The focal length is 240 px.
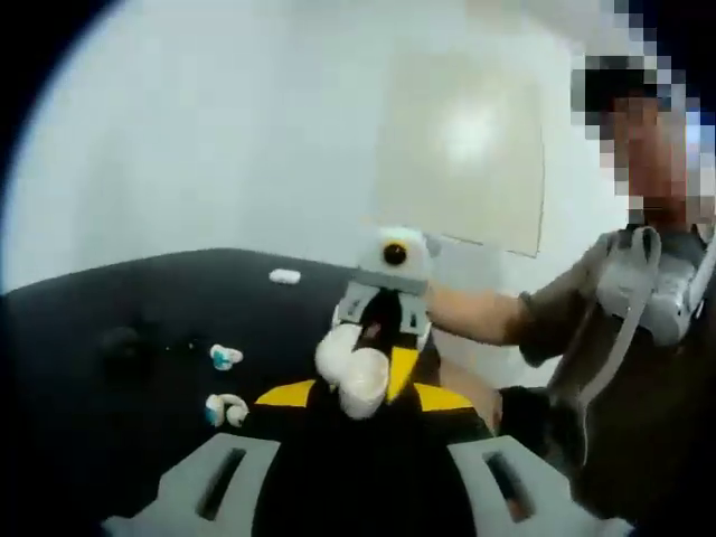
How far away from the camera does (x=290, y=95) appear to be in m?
0.640

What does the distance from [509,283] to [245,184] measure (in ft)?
3.226

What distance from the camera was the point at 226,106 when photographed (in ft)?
1.728

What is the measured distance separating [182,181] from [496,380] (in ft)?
4.145

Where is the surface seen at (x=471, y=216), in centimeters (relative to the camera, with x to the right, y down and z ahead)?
(33.0, -18.3, 66.9)

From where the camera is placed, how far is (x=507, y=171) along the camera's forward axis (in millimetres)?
620

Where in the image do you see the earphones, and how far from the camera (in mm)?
(224, 410), 103 mm

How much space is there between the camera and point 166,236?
495 mm

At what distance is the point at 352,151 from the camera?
67.0cm

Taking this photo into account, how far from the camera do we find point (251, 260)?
601 millimetres

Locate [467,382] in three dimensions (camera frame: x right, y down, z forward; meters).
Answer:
(0.139, 0.145, 0.279)

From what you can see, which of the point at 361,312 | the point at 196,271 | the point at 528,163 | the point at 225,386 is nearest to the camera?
the point at 225,386

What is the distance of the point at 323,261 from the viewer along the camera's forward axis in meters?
0.752

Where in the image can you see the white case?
(350, 373)

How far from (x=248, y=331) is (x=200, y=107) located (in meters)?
0.695

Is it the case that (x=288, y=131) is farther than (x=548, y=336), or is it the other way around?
(x=288, y=131)

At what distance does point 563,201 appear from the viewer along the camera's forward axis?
0.607 meters

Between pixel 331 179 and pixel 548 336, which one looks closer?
pixel 548 336

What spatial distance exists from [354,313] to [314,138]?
0.684m
